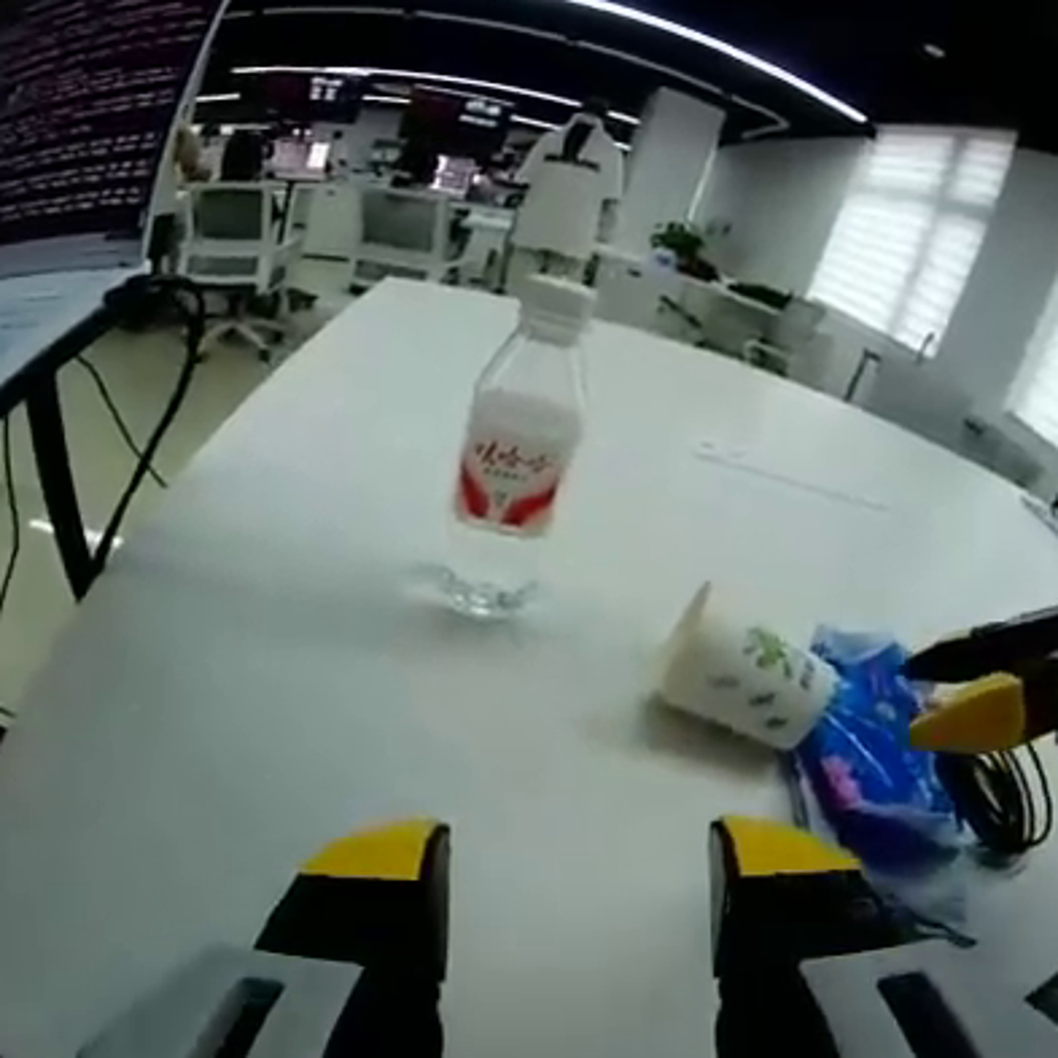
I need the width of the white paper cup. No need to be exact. 5 cm
